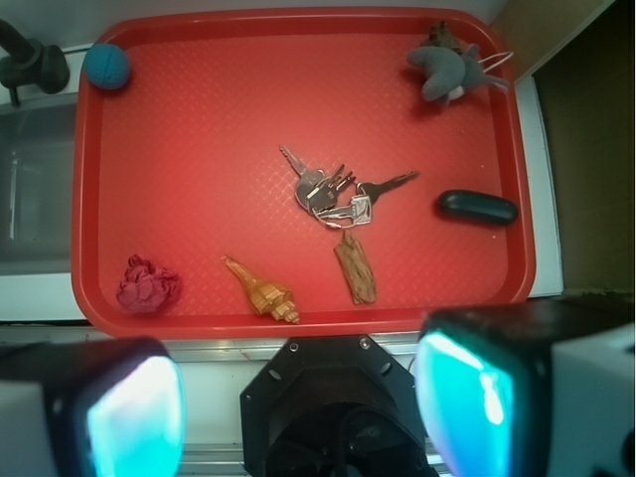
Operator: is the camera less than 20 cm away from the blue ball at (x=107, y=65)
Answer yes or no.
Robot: No
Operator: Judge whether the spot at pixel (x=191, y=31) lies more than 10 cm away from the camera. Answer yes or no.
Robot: Yes
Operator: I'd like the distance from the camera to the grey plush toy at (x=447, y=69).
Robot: 26.7 cm
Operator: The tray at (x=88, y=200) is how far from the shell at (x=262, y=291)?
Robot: 17.9 cm
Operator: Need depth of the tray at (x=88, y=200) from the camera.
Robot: 28.8 cm
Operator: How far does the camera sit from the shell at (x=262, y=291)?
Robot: 27.9 cm
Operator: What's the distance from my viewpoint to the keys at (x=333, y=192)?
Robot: 29.7 cm
